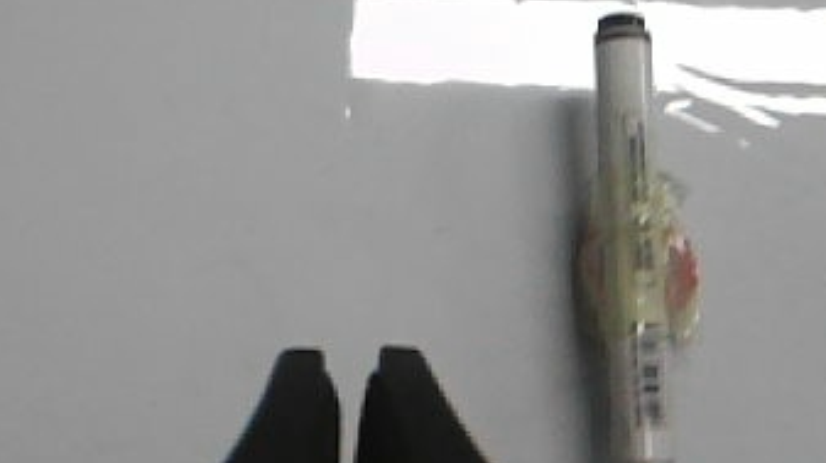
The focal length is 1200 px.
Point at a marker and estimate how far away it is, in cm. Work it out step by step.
Pixel: (633, 270)
Opposite edges: (597, 302), (665, 298)
Size in pixels = sqrt((665 - 597)**2 + (302 - 298)**2) = 68 px
Real size ~ 1.7 cm
Depth = focal length * real size / size in pixels = 1200 * 1.7 / 68 = 30.0 cm
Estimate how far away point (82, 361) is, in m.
0.303
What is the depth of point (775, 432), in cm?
30.9
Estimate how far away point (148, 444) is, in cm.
29.6
